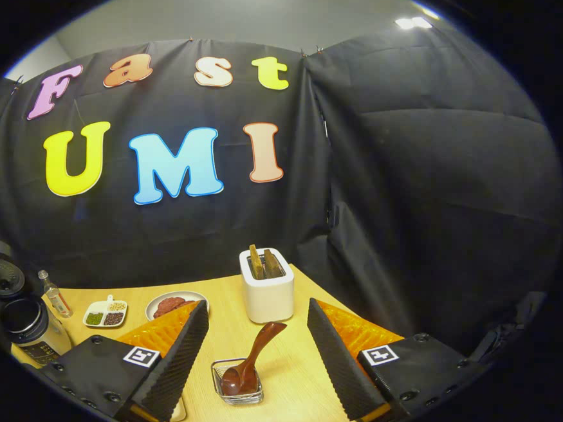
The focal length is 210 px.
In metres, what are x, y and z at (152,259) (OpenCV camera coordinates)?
(-0.510, 0.219, 0.686)

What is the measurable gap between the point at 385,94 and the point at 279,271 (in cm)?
89.1

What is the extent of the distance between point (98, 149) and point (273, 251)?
805 mm

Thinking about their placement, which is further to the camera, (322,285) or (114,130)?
(322,285)

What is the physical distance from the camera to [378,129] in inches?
29.91

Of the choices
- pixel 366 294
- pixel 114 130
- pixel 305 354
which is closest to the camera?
pixel 305 354

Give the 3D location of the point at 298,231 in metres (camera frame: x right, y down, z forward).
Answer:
(0.088, 0.114, 1.024)

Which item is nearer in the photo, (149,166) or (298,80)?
(149,166)

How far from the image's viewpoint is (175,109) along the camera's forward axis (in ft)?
2.232

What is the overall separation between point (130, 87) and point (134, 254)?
824 mm

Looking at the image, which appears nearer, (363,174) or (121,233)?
(121,233)

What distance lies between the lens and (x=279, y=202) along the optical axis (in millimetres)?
971

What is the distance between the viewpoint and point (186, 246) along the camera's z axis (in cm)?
75.3

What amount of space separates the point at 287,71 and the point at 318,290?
1271 mm

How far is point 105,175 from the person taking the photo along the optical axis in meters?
0.563

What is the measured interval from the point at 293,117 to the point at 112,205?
96.2 centimetres

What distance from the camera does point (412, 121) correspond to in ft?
2.015

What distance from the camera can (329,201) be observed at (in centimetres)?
104.3

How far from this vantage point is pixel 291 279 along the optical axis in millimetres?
475

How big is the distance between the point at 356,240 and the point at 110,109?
128.6cm

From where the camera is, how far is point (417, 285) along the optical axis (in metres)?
0.664

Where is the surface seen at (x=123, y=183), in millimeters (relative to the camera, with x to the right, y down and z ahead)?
(-595, -127, 611)

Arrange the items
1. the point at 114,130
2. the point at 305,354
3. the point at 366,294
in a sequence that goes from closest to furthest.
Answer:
the point at 305,354 < the point at 114,130 < the point at 366,294
